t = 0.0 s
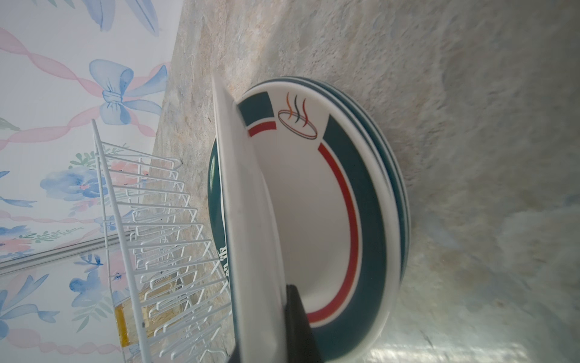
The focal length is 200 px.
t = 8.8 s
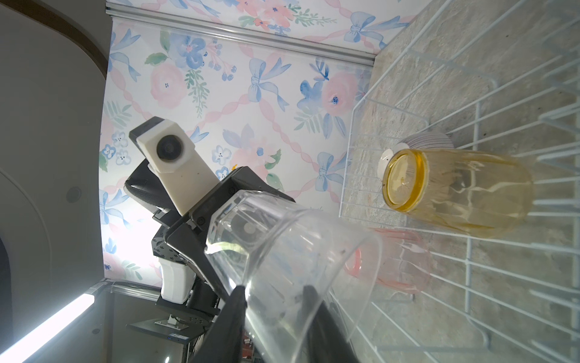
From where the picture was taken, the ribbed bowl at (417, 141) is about 10.9 inches away.
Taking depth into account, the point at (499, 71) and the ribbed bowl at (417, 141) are 4.3 inches apart.
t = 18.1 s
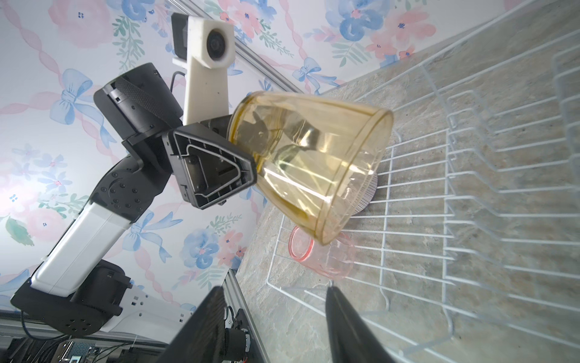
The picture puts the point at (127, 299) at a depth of 14.7 inches.
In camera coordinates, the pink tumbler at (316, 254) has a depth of 12.8 inches.
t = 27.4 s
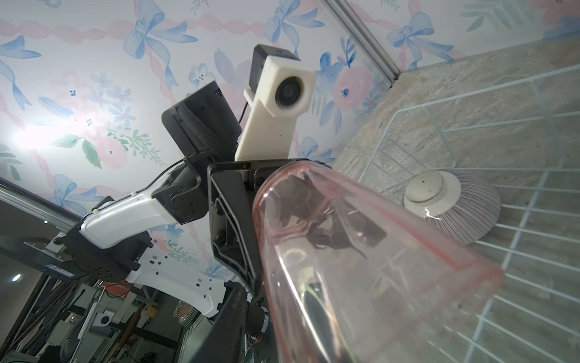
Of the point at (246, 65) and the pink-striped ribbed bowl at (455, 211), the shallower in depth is the pink-striped ribbed bowl at (455, 211).
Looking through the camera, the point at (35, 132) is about 22.5 inches away.
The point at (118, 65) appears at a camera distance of 21.8 inches.
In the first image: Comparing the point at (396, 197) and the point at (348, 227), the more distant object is the point at (348, 227).
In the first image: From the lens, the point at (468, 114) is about 3.6 inches away.
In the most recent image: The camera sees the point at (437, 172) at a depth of 10.7 inches.
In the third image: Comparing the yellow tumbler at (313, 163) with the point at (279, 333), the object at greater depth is the point at (279, 333).
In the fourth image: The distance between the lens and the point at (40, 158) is 23.4 inches.
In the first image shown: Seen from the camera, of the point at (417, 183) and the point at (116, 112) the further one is the point at (116, 112).
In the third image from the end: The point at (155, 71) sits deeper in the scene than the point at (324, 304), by 26.6 inches.
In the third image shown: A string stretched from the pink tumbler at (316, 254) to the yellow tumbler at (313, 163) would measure 10.0 inches.
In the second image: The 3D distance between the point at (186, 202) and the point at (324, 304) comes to 6.4 inches.
